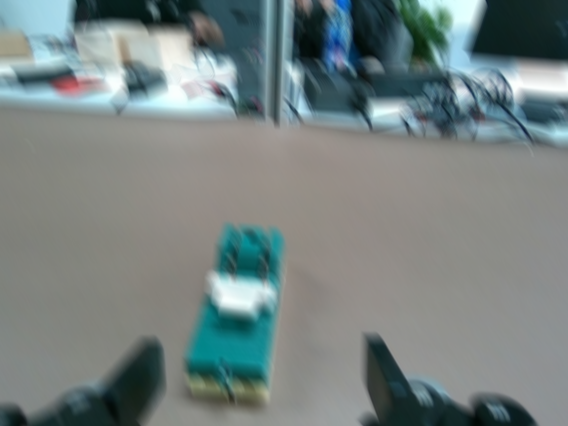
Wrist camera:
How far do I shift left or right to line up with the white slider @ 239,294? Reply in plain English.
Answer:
Close to 1.6 centimeters to the left.
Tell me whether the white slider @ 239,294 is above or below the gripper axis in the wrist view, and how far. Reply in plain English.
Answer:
1.5 centimeters up relative to the gripper axis.
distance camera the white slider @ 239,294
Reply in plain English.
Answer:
Maybe 19.6 centimeters.
